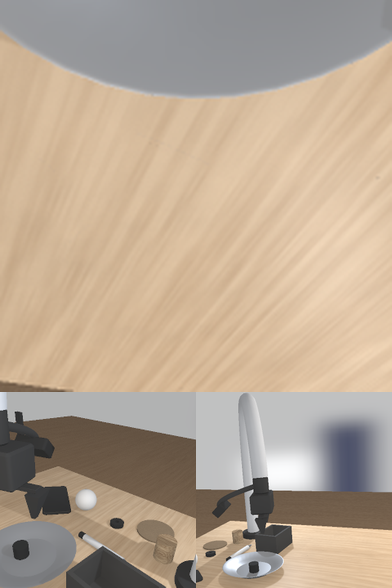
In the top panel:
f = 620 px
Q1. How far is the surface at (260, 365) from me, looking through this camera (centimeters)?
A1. approximately 44.7 centimeters

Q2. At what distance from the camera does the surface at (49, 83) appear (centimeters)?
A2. approximately 24.0 centimeters

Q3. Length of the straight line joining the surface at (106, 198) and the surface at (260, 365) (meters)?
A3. approximately 0.206 meters

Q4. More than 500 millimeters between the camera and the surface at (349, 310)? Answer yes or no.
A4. no

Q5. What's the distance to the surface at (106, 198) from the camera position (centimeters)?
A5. approximately 29.8 centimeters

